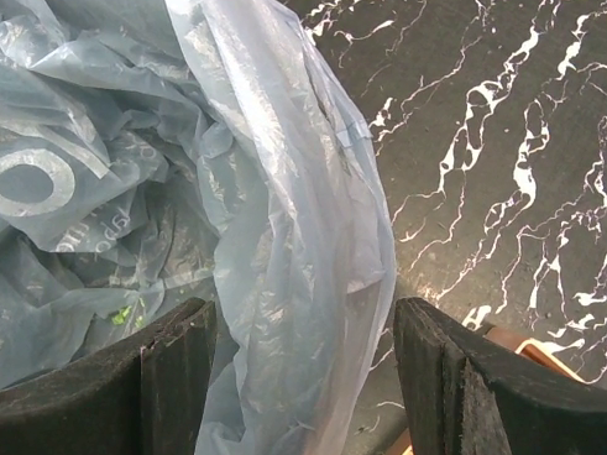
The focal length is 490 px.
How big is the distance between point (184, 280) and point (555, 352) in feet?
0.958

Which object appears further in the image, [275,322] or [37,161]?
[37,161]

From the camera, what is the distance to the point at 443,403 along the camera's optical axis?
4.20 inches

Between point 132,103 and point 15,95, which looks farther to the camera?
point 132,103

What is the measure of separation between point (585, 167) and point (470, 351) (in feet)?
1.144

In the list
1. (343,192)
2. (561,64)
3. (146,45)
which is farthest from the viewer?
(561,64)

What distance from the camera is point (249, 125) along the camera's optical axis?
0.131 metres

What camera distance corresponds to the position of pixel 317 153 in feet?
0.468

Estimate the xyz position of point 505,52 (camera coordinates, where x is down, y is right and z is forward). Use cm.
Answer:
(-14.4, 16.6, 39.9)

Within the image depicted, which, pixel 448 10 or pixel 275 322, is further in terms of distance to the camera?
pixel 448 10

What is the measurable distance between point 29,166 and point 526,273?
1.127 ft

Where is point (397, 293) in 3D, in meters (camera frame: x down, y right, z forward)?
(0.054, 0.076, 0.391)

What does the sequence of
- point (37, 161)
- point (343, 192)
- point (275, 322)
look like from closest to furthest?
1. point (275, 322)
2. point (343, 192)
3. point (37, 161)

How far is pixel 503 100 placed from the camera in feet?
1.295

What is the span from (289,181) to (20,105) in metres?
0.144

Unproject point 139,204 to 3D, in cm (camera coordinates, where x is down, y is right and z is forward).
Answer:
(-1.4, -10.1, 30.0)

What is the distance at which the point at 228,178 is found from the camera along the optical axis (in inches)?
9.31

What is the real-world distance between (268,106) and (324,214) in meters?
0.033

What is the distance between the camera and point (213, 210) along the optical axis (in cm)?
24.0

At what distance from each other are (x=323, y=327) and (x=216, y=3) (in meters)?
0.093

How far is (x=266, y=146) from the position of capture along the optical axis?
13.0 cm

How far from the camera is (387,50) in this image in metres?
0.415

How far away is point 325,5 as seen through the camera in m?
0.429
